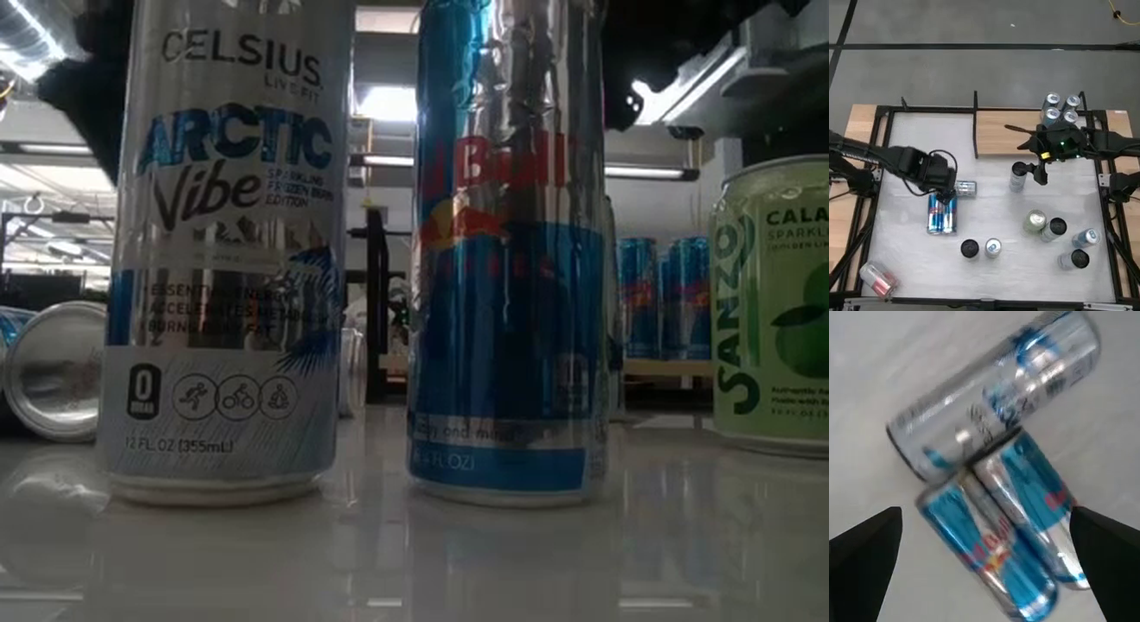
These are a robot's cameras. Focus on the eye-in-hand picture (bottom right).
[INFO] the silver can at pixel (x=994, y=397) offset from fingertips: right 1.3 centimetres; up 3.7 centimetres; forward 9.0 centimetres
